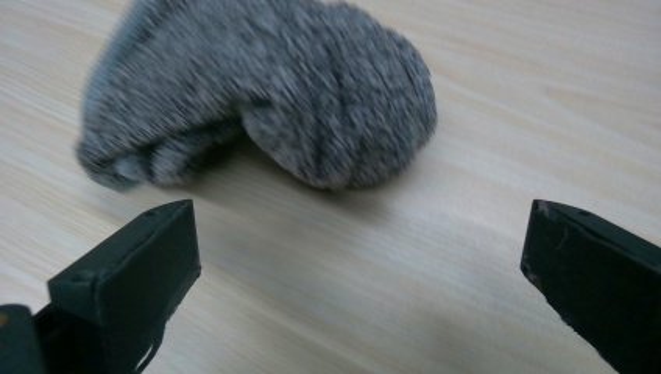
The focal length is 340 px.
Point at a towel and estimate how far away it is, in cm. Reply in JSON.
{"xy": [286, 72], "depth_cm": 8.8}
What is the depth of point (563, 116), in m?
0.164
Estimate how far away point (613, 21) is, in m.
0.199
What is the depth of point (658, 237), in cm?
13.4
